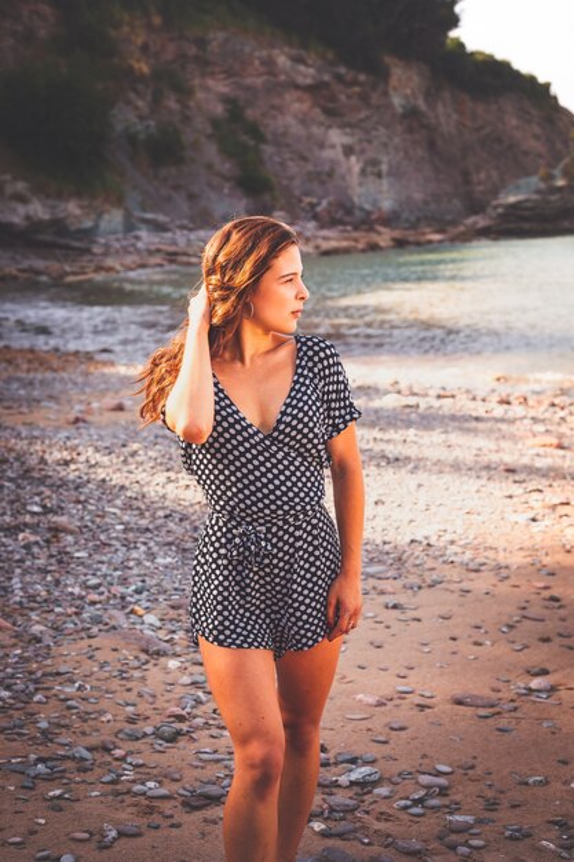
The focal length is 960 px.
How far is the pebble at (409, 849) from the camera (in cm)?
320.7
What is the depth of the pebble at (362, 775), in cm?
372.5
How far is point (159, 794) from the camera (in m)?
3.54
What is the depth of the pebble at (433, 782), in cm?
365.2
